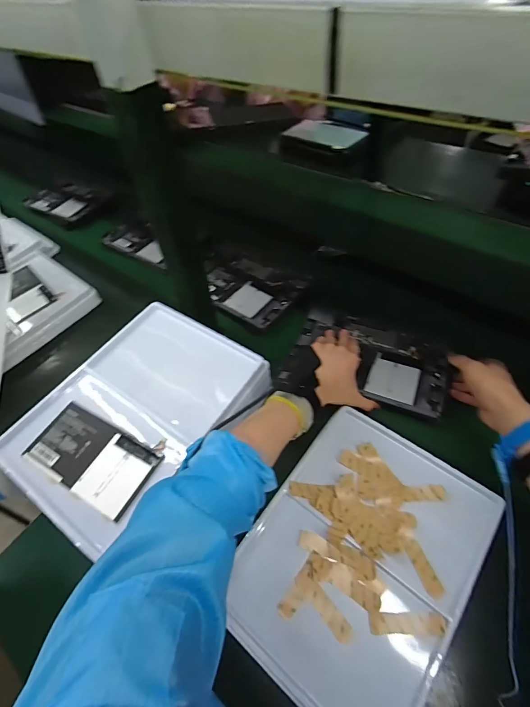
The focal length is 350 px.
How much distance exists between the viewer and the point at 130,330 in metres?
0.573

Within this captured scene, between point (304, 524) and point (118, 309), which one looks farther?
point (118, 309)

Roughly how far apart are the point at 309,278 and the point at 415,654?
616 millimetres

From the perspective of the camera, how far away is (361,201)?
105.0cm

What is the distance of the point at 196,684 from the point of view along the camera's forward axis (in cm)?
23.7

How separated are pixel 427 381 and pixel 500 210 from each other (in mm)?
728

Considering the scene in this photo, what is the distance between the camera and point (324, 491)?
48.1cm

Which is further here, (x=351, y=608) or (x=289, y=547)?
(x=289, y=547)

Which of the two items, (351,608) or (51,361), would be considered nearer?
(351,608)

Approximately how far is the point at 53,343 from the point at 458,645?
810 millimetres

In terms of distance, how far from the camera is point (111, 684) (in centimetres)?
18.6

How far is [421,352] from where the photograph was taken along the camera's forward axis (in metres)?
0.605

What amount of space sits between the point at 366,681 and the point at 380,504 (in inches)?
7.15

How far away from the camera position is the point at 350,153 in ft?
3.372

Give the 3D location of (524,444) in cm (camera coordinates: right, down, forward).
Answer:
(29.4, 10.3, 39.5)

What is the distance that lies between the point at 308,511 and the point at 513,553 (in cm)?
22.8

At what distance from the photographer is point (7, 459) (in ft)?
1.494

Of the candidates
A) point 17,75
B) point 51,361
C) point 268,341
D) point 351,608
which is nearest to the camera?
point 351,608

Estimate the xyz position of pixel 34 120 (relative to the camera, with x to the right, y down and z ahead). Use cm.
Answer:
(-79.5, -80.6, 120.4)

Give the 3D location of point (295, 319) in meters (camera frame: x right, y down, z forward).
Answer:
(0.058, -0.065, 0.661)

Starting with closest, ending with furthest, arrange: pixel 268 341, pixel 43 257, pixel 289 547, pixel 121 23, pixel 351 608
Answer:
pixel 121 23
pixel 351 608
pixel 289 547
pixel 268 341
pixel 43 257

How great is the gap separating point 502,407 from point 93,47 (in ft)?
1.942

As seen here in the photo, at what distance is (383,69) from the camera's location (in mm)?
254
